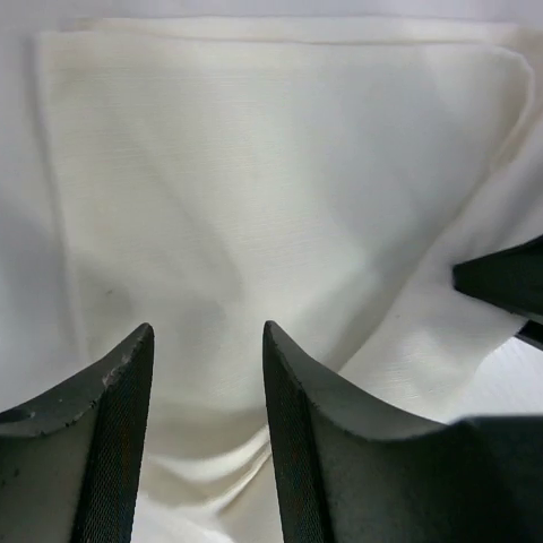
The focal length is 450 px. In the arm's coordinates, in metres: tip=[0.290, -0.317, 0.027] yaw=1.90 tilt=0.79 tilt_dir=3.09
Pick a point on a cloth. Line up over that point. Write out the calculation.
Cloth: at (296, 172)
Spot straight below the gripper: (189, 317)
Offset right in the picture ≈ 0.042 m
Offset up in the picture ≈ 0.053 m
Picture right, in the arm's axes = (cos(yaw), sin(yaw)) = (cos(1.90), sin(1.90)) = (-0.323, 0.946)
Picture up, in the arm's axes = (-sin(yaw), cos(yaw)) = (-0.946, -0.323)
Move = offset right × picture right + offset up × picture up = 0.042 × (-0.323, 0.946) + 0.053 × (-0.946, -0.323) = (-0.064, 0.023) m
Target = tip + move = (0.290, -0.317) + (-0.064, 0.023) = (0.226, -0.294) m
Length of the move = √((-0.064)² + 0.023²) = 0.068 m
Lined up before the move (within 0.02 m)? 0.068 ≥ 0.02, so no
